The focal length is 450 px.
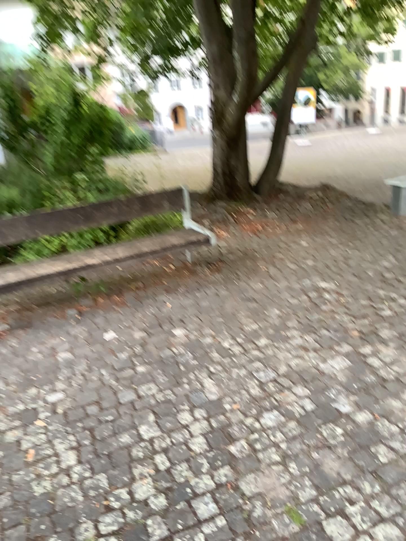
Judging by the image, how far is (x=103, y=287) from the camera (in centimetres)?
390

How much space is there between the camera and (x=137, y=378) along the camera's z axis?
2551 millimetres

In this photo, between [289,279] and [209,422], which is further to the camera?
[289,279]

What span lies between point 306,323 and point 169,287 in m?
1.29

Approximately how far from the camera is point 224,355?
271 centimetres

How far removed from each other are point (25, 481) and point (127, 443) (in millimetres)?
443

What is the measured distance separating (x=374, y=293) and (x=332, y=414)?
1.47m

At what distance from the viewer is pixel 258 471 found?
1.86m

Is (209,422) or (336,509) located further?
(209,422)

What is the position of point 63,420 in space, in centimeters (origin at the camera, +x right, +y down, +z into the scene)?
(-70, 76, 226)

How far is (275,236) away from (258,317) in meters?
1.95

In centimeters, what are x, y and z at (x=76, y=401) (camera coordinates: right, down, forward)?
(-68, 71, 239)

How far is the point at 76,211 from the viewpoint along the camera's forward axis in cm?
382

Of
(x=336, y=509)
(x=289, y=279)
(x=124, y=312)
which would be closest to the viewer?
(x=336, y=509)

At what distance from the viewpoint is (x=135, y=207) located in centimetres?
399

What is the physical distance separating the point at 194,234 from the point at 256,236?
124cm

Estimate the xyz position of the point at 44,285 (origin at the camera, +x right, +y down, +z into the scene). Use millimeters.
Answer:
(-1408, 145, 3977)

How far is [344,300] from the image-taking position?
3.30 m

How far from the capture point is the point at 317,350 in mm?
2670

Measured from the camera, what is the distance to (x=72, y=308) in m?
3.53

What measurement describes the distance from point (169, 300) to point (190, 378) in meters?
1.12

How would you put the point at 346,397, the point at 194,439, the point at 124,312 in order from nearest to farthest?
the point at 194,439, the point at 346,397, the point at 124,312
